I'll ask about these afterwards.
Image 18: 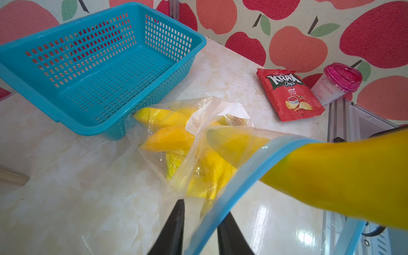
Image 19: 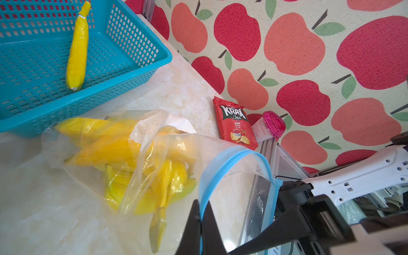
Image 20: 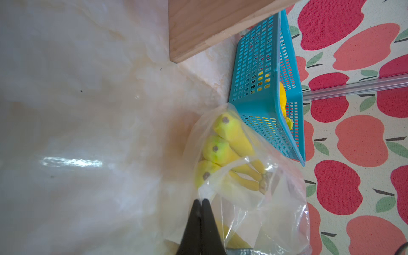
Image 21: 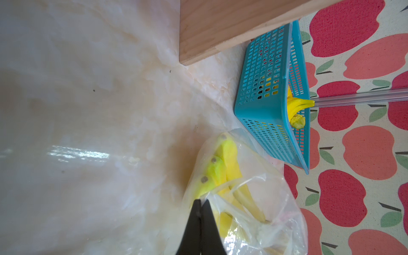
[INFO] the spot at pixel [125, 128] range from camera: 14.1cm
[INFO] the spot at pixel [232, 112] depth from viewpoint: 30.5cm
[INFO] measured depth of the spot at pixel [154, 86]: 16.5cm
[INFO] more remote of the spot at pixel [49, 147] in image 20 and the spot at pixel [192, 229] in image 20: the spot at pixel [49, 147] in image 20
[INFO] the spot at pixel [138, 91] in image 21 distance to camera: 15.2cm
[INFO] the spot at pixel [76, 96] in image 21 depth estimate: 11.3cm
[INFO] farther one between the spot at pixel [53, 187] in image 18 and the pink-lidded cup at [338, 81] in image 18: the pink-lidded cup at [338, 81] in image 18
